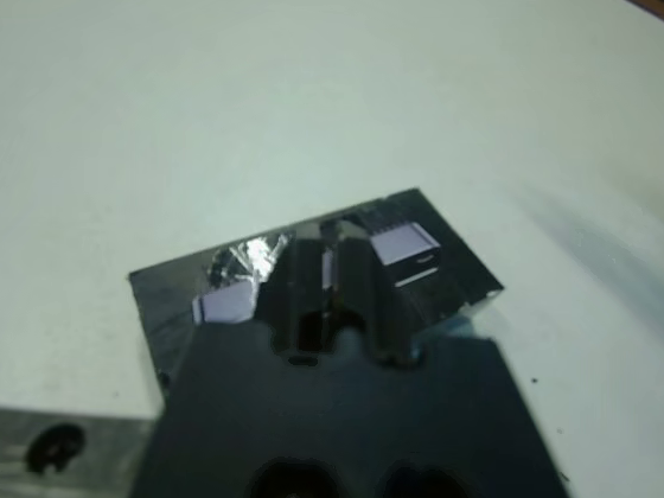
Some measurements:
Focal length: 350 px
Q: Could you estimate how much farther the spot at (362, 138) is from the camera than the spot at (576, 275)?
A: ~4.1 centimetres
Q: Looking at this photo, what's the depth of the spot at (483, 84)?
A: ~27.3 centimetres
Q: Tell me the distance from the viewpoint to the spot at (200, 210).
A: ~15.2 centimetres
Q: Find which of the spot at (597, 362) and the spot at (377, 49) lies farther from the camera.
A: the spot at (377, 49)
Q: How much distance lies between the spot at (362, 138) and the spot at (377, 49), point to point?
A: ~12.2 centimetres
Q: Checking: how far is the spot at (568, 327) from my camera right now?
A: ~14.5 centimetres
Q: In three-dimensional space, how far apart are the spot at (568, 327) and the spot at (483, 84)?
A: ~20.3 centimetres
